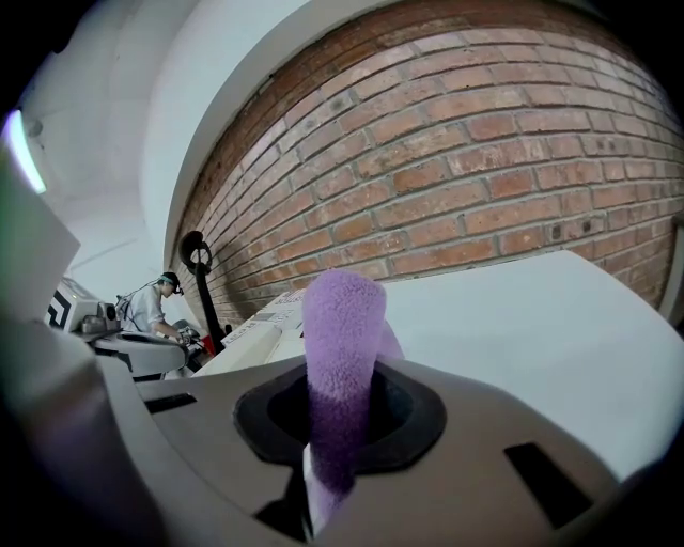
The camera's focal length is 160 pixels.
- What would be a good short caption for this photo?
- Purple cloth by a brick wall
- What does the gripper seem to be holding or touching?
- A fuzzy purple cloth
- Say whether point [197, 218] sits closer to the lens than the cloth at [342, 342] does.
- No
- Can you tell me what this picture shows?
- A wide-angle view from a gripper shows a fuzzy purple cloth in front of a white surface and a curved-looking brick wall, with a person in a cap working in the background on the left.
- Point [400, 151] vs the point at [252, 342]: is the first one farther from the camera?
- Yes
